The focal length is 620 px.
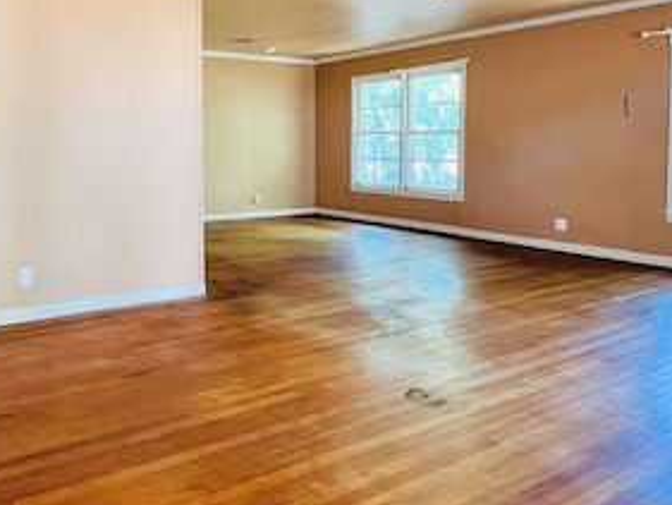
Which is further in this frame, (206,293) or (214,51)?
(214,51)

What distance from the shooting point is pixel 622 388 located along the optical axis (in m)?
3.37

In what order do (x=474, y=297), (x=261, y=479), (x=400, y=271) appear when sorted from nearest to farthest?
(x=261, y=479) → (x=474, y=297) → (x=400, y=271)

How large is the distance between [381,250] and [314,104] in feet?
12.5

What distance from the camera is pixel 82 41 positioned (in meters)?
3.86

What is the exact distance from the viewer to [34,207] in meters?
3.85

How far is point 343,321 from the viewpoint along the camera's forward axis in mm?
4295

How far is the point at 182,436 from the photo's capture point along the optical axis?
258cm

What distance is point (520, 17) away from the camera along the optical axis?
691 cm

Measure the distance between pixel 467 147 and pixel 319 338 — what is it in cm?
474

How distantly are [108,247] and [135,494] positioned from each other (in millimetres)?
2453

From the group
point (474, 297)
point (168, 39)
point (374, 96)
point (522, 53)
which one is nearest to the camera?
point (168, 39)

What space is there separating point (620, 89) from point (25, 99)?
218 inches

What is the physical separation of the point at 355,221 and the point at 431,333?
5399 millimetres

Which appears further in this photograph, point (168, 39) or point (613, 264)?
point (613, 264)

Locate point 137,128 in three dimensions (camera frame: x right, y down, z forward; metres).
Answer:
(-1.45, -0.91, 4.25)

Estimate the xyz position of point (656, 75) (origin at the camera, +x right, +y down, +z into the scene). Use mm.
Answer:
(2908, -1709, 6184)

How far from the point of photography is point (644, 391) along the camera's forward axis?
3366 mm

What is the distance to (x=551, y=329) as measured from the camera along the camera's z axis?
14.1 ft

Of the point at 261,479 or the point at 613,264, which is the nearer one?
the point at 261,479

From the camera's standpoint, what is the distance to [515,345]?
155 inches

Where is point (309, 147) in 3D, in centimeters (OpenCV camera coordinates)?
(-50, -177, 1009)

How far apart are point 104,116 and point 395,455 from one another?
2917mm
